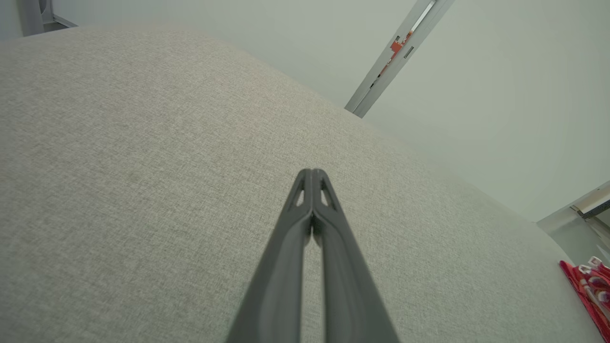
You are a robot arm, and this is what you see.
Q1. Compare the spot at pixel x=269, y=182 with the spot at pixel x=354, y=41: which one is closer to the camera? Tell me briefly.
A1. the spot at pixel x=269, y=182

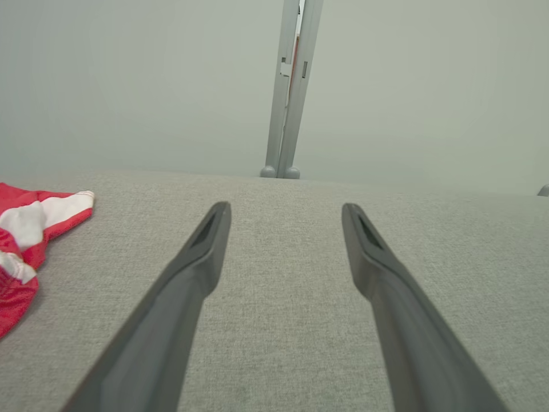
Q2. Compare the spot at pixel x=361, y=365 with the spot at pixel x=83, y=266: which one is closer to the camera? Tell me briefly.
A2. the spot at pixel x=361, y=365

